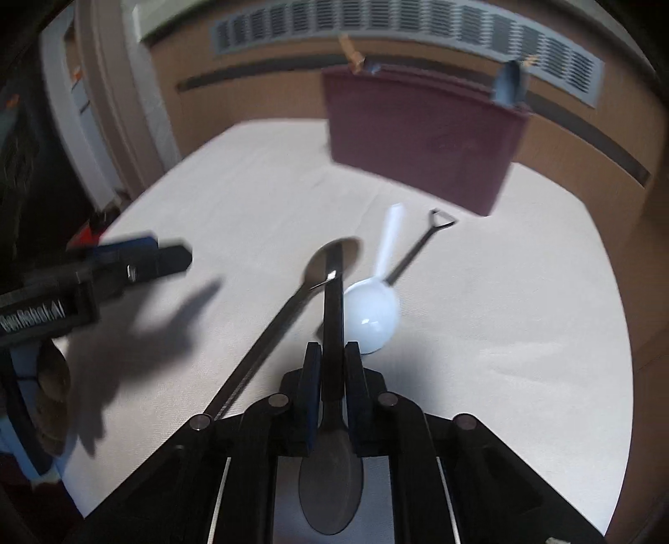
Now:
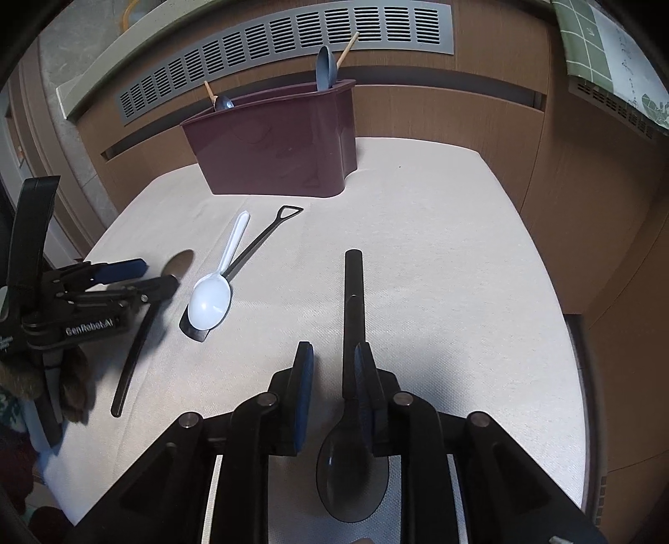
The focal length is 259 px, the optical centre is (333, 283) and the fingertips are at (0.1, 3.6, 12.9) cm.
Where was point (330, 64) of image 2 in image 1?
[522, 84]
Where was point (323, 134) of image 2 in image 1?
[499, 152]
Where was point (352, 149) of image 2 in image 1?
[504, 172]
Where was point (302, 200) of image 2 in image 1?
[451, 208]
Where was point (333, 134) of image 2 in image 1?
[507, 156]
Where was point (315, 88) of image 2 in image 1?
[494, 98]
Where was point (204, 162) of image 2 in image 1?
[335, 124]
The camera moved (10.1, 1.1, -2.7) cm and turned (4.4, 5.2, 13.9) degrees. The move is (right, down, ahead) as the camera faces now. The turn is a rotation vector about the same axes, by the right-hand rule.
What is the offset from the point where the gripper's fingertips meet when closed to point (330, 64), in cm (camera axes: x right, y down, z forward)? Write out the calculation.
Match in image 1: (522, 84)
Lens distortion: too large to triangulate
Estimated depth ≈ 16.7 cm
Right of the camera ≈ -0.2 cm
Down from the camera ≈ -19.4 cm
From the fingertips = (right, down, depth) − fingertips = (-0.2, -19.4, 16.7) − (0.1, 3.6, 12.9) = (-0.3, -23.0, 3.8) cm
Is that point where the fingertips would close? no
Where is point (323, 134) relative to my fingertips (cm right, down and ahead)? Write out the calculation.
Match in image 1: (499, 152)
Lens distortion: too large to triangulate
Estimated depth ≈ 19.0 cm
Right of the camera ≈ -0.9 cm
Down from the camera ≈ -12.4 cm
From the fingertips = (right, down, depth) − fingertips = (-0.9, -12.4, 19.0) − (0.1, 3.6, 12.9) = (-1.0, -16.0, 6.1) cm
Is that point where the fingertips would close? no
